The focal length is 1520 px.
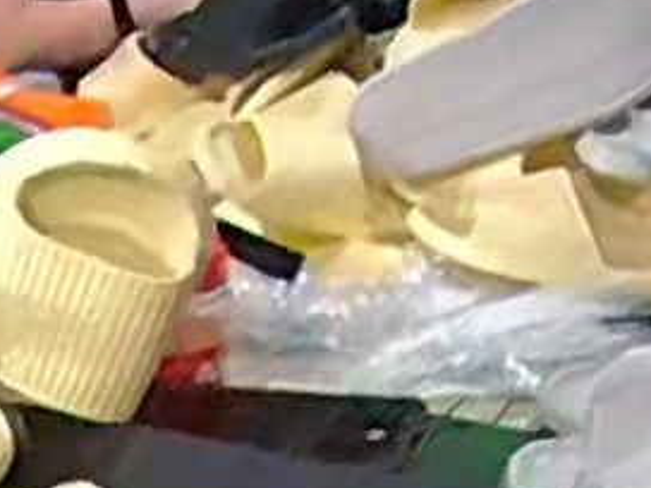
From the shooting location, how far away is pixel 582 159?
4.213 feet

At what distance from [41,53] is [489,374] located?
4.609 ft

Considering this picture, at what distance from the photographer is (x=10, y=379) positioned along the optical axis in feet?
2.44

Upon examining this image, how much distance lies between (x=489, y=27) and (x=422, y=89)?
8.0 centimetres

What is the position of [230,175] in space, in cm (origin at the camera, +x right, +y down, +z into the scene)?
(-7.6, -5.5, 123.2)

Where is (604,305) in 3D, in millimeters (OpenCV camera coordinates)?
(216, 47, 1170)

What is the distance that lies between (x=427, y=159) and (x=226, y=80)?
0.776ft

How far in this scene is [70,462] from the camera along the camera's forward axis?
2.421ft

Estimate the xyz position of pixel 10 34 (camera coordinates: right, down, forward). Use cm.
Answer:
(-45.4, -30.3, 223.9)

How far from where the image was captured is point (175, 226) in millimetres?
722

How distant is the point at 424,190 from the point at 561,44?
17.4 cm

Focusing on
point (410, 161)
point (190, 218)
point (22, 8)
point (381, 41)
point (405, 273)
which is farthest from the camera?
point (22, 8)

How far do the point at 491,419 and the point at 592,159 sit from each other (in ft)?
1.21

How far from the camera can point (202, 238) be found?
0.73 meters

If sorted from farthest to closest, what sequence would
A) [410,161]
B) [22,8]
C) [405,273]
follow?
[22,8], [410,161], [405,273]

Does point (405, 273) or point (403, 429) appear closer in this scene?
point (403, 429)

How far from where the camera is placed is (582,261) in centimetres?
118.3

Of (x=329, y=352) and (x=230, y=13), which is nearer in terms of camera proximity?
(x=329, y=352)

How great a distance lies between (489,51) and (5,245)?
2.216ft

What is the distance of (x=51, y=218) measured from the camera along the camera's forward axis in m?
0.73

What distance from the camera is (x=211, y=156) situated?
1244mm

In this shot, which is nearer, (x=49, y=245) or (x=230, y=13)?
(x=49, y=245)

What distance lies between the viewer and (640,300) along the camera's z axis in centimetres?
116.1
